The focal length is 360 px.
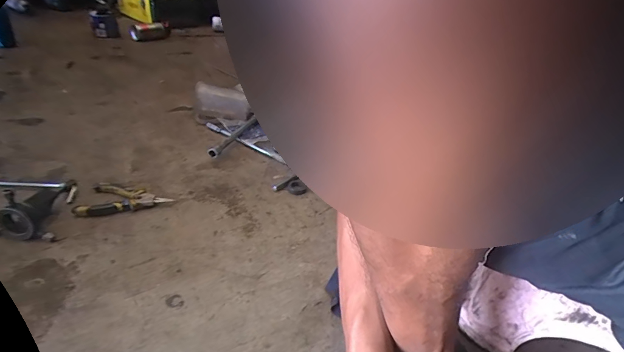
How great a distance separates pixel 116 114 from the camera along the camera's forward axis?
1019 millimetres

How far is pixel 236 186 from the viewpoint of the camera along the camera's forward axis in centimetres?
73.3

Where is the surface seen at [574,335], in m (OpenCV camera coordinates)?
(0.286, 0.173, 0.394)

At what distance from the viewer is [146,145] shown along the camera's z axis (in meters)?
0.872

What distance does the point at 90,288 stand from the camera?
496 mm

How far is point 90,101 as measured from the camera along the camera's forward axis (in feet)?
3.629

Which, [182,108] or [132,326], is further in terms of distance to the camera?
[182,108]

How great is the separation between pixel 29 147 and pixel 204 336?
2.271 ft

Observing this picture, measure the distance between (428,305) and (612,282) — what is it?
16.2 centimetres

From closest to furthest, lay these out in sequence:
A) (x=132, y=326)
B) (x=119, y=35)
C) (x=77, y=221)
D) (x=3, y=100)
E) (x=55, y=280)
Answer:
(x=132, y=326) < (x=55, y=280) < (x=77, y=221) < (x=3, y=100) < (x=119, y=35)

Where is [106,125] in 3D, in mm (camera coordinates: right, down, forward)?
(-539, -132, 951)

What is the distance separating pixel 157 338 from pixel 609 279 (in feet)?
1.526

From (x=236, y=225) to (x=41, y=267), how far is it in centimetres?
28.3

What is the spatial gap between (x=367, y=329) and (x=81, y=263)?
45.1 cm

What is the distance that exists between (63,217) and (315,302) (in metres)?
0.451

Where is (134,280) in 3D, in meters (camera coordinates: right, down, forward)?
(-0.252, 0.147, 0.512)

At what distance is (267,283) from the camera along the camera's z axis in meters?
0.526

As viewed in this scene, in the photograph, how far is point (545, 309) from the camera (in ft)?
1.341

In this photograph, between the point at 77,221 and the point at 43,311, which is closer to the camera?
the point at 43,311

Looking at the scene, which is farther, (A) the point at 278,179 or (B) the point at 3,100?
(B) the point at 3,100

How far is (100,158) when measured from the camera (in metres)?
0.803

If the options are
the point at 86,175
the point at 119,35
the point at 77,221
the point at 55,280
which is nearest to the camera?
the point at 55,280

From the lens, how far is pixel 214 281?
20.49 inches
